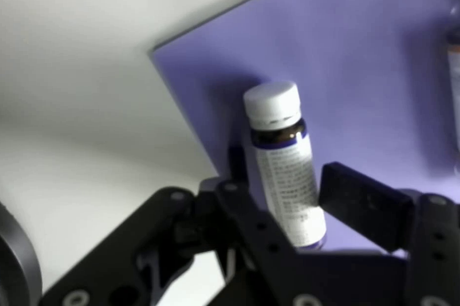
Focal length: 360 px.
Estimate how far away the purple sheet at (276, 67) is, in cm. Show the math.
True size ≈ 13.1 cm
Endpoints: (155, 63), (448, 75)
Size in the image = sqrt((448 - 155)^2 + (75 - 63)^2) = 293 px
Distance from the camera = focal length * true size / size in the image = 360 * 13.1 / 293 = 16.1 cm
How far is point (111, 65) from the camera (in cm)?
14.8
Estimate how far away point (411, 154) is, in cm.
17.5
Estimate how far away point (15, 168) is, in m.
0.16
